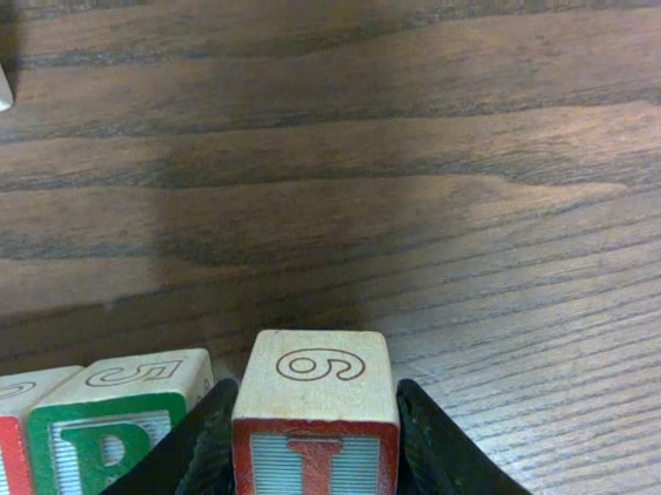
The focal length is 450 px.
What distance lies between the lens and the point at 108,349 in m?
0.110

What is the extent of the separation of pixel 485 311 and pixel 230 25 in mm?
99

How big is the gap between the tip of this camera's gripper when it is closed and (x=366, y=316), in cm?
3.1

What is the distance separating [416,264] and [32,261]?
97 millimetres

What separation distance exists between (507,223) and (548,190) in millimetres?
14

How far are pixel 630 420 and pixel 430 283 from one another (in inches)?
2.72

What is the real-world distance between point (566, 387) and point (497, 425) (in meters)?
0.022

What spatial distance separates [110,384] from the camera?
0.299ft

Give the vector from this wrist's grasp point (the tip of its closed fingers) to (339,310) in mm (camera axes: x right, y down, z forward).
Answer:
(8, -18, 21)

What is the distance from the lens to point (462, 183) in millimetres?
118

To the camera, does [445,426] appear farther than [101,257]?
No

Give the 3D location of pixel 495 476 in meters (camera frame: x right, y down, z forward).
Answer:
(0.022, 0.031, 0.061)

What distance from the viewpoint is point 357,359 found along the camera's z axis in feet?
0.302

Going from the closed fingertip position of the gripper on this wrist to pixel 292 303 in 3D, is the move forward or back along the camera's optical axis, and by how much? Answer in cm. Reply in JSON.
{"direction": "forward", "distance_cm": 2.0}

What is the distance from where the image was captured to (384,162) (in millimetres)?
116

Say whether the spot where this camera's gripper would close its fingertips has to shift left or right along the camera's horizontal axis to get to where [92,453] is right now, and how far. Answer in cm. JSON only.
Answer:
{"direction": "left", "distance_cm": 4.0}

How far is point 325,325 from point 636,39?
0.112 metres

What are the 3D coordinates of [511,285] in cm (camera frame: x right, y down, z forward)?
(4.8, 1.0, 12.1)

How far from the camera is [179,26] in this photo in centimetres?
10.9

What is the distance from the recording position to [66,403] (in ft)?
0.268

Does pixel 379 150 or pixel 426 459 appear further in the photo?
pixel 379 150

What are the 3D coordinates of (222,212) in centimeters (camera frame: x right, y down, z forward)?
(-2.7, -0.9, 11.2)

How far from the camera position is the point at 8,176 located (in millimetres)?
106

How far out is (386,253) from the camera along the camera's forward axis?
0.117m

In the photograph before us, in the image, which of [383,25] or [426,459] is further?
[383,25]
